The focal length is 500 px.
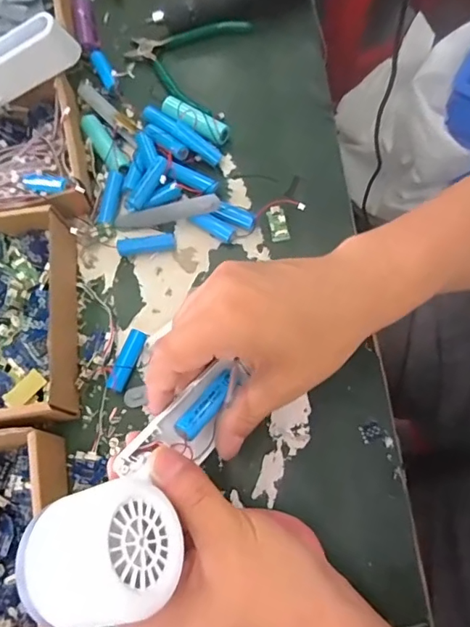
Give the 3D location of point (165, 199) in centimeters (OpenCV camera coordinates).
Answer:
(-6.0, -9.8, 42.9)

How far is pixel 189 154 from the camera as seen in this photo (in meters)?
0.447

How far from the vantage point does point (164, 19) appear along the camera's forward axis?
1.599 feet

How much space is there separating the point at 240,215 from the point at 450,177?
0.659 metres

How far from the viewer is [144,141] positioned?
44.4cm

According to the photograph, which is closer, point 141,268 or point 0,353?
point 0,353

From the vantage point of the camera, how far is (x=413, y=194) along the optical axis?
0.959 metres

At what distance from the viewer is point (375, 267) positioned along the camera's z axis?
0.946ft

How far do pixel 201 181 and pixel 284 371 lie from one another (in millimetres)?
226

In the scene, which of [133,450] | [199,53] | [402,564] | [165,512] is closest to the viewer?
[165,512]

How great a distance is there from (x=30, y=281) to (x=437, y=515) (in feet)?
1.478

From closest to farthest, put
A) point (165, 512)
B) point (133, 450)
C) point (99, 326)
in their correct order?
point (165, 512)
point (133, 450)
point (99, 326)

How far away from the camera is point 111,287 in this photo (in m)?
0.425

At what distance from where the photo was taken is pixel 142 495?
0.767ft

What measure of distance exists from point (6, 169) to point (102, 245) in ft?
0.366

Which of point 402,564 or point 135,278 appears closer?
point 402,564

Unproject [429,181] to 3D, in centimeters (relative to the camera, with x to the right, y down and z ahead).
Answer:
(35.8, -24.2, 91.4)

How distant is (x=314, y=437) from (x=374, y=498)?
0.196 feet

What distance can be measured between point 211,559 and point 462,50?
957 mm

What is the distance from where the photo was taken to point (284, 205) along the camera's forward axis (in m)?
0.427

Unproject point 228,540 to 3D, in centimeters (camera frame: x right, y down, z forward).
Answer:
(-0.3, 11.2, 24.7)

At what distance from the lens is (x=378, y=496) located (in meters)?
0.360

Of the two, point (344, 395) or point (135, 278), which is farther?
point (135, 278)
